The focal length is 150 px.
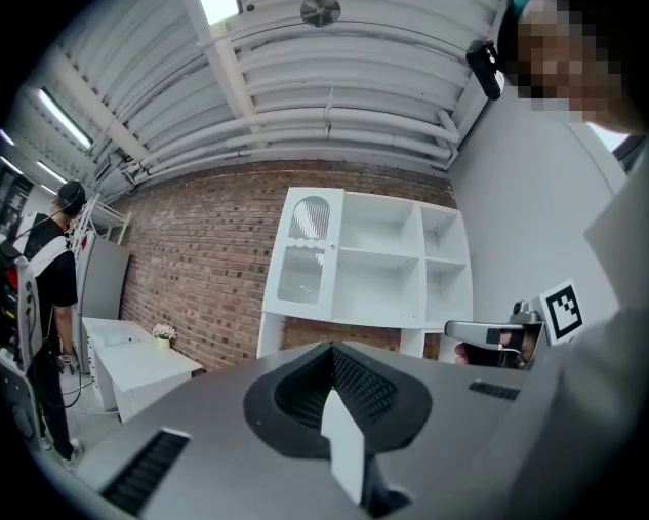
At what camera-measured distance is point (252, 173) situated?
4.089ft

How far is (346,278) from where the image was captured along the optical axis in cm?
88.1

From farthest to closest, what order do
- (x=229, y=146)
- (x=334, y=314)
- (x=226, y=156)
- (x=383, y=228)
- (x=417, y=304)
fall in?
(x=226, y=156) > (x=229, y=146) > (x=383, y=228) > (x=334, y=314) > (x=417, y=304)

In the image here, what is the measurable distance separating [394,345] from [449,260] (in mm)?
585

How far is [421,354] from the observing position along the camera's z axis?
55.3 centimetres

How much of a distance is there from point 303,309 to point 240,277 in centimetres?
62.7

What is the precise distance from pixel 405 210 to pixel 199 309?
5.032ft

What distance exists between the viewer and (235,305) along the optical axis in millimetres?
938

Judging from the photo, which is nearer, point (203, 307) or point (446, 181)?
point (203, 307)

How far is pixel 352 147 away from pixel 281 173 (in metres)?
0.633

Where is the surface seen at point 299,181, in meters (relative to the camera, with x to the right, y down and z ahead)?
(-0.202, -0.645, 1.176)

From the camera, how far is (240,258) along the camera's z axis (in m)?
1.022

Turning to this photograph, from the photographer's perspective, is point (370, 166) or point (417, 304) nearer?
point (417, 304)

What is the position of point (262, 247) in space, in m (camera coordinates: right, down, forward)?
(-0.427, -0.086, 1.033)

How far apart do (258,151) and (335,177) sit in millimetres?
737

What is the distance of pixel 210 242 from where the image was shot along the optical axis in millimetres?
1077

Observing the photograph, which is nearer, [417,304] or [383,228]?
[417,304]

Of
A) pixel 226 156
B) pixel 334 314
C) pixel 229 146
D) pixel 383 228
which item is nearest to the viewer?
pixel 334 314

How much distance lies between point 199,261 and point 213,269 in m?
0.183

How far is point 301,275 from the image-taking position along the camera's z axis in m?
0.657

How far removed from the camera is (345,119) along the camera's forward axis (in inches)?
33.33

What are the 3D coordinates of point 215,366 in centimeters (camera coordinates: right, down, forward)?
(-76.3, 74.4, 82.6)

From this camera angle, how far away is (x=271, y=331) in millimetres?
698
